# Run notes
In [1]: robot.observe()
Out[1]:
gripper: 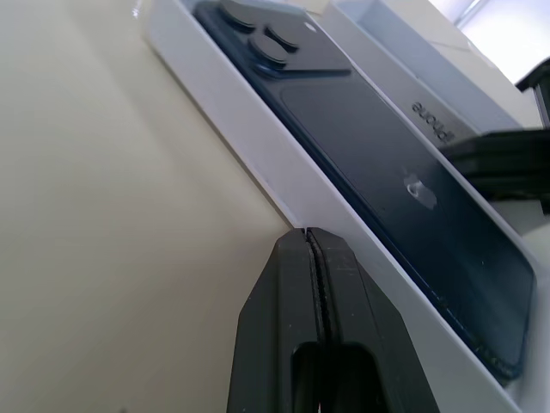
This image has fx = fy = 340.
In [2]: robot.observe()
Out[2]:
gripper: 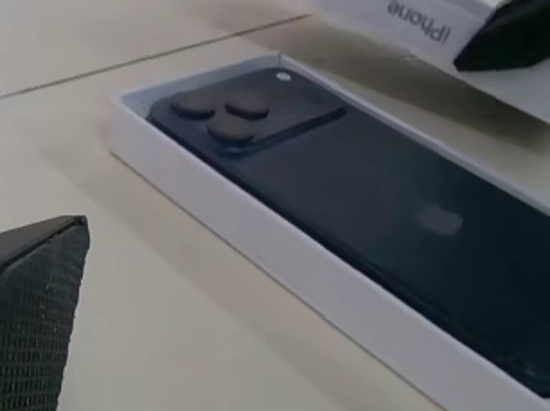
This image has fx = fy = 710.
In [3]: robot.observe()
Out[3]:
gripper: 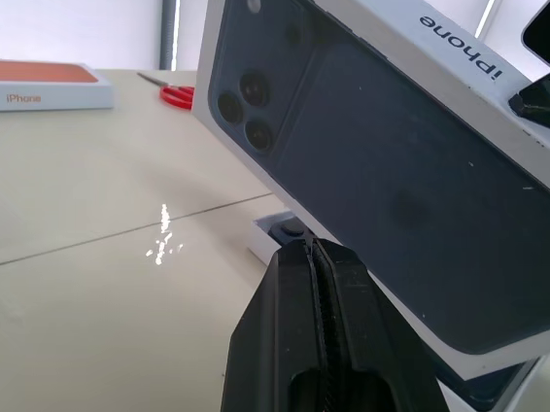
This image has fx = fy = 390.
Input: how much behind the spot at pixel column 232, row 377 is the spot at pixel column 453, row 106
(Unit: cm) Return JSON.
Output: {"answer_cm": 5.4}
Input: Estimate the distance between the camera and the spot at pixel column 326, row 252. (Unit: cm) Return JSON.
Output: {"answer_cm": 8.2}
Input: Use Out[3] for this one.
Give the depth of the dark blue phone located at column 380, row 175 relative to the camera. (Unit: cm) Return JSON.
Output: {"answer_cm": 13.9}
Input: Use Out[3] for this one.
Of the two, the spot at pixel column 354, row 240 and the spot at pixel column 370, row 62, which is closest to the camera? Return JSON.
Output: {"answer": "spot at pixel column 370, row 62"}
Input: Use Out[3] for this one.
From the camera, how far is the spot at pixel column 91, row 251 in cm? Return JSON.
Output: {"answer_cm": 23.2}
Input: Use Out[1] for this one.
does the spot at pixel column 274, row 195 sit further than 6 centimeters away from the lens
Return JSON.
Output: {"answer": true}
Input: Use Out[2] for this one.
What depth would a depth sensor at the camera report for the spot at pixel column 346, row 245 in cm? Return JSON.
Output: {"answer_cm": 19.4}
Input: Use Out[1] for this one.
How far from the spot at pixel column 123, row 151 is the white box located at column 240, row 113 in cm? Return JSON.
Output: {"answer_cm": 3.7}
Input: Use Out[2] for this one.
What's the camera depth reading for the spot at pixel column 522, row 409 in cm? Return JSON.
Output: {"answer_cm": 16.5}
